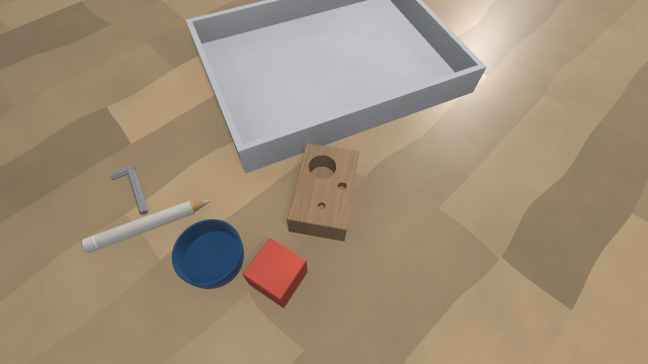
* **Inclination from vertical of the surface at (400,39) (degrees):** 90
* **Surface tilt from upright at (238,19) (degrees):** 0
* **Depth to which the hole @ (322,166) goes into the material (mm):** 17
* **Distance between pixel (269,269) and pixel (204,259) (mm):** 58
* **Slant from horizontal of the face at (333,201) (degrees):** 0
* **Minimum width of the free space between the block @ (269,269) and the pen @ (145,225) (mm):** 65
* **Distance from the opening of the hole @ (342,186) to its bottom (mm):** 6
